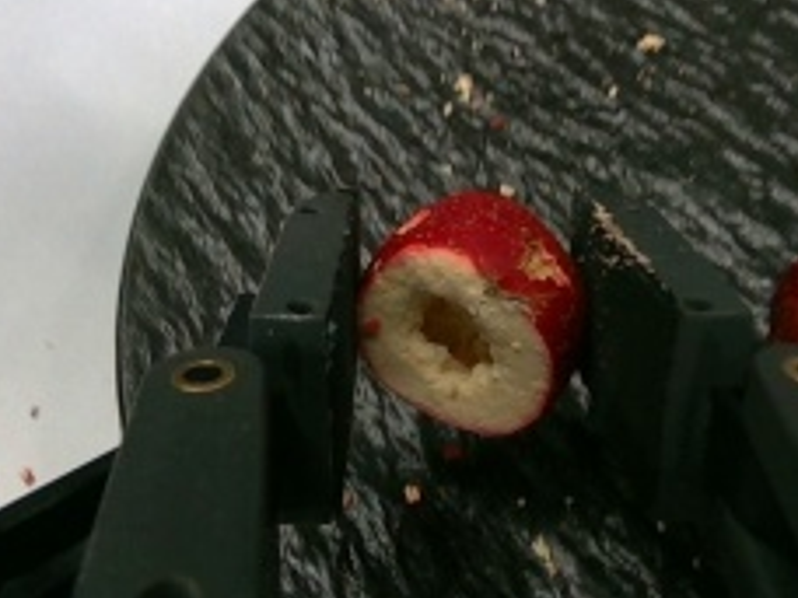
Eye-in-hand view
Poking the plate at <631, 8> so it moves away from the image's vertical centre line: right or left side?
A. left B. right

A

What sign is the plate at <631, 8>'s horizontal offset from centre if rightward counts as positive, positive or negative?
A. negative B. positive

B

